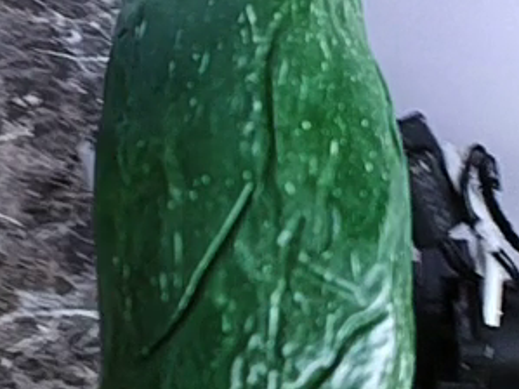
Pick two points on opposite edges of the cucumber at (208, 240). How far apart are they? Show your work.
Physical size ≈ 3.6 cm
Edge pixels: (98, 240), (408, 240)
Size in pixels = 408 − 98 = 310 px
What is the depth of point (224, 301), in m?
0.060
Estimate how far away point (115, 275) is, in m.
0.066
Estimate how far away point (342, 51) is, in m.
0.071
